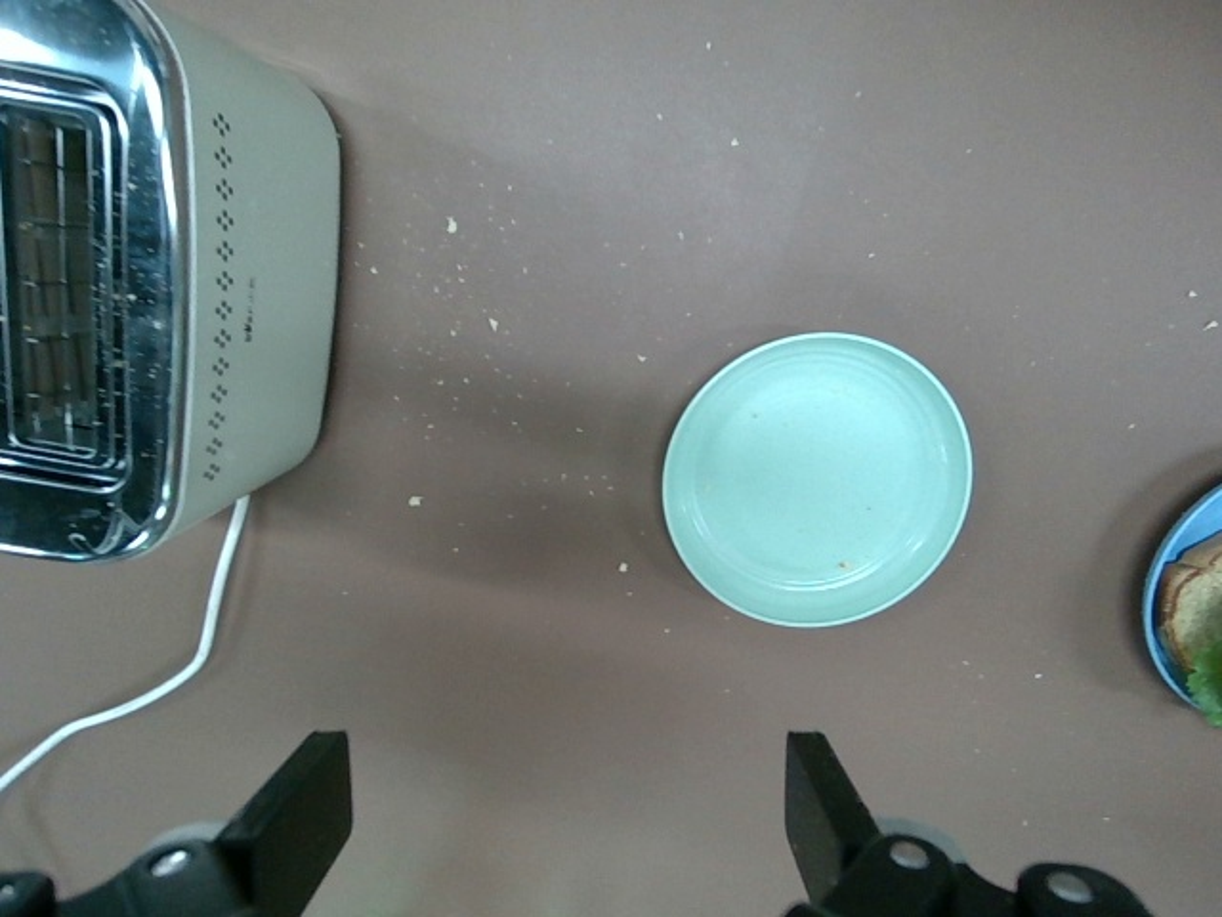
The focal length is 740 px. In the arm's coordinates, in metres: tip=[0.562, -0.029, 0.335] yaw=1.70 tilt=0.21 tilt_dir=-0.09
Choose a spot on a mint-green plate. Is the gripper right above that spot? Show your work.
Mint-green plate: pixel (816, 476)
Spot straight below the gripper: (624, 412)
Gap right in the picture: about 0.127 m
Gap up in the picture: about -0.044 m
Picture right, in the arm's axes = (cos(yaw), sin(yaw)) = (cos(1.70), sin(1.70)) = (-0.129, 0.992)
Picture up, in the arm's axes = (-sin(yaw), cos(yaw)) = (-0.992, -0.129)
Move = gap right * picture right + gap up * picture up = 0.127 * (-0.129, 0.992) + (-0.044) * (-0.992, -0.129) = (0.027, 0.132) m
Target = tip + move = (0.562, -0.029) + (0.027, 0.132) = (0.589, 0.103) m
Distance to move = sqrt(0.027^2 + 0.132^2) = 0.135 m
Lined up (within 0.02 m)? 0.135 >= 0.02, so no
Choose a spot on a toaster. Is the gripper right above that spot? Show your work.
Toaster: pixel (172, 163)
Spot straight below the gripper: (624, 412)
Gap right in the picture: about -0.171 m
Gap up in the picture: about 0.141 m
Picture right, in the arm's axes = (cos(yaw), sin(yaw)) = (cos(1.70), sin(1.70)) = (-0.129, 0.992)
Picture up, in the arm's axes = (-sin(yaw), cos(yaw)) = (-0.992, -0.129)
Move = gap right * picture right + gap up * picture up = -0.171 * (-0.129, 0.992) + 0.141 * (-0.992, -0.129) = (-0.118, -0.188) m
Target = tip + move = (0.562, -0.029) + (-0.118, -0.188) = (0.444, -0.217) m
Distance to move = sqrt((-0.118)^2 + (-0.188)^2) = 0.222 m
Lined up (within 0.02 m)? 0.222 >= 0.02, so no
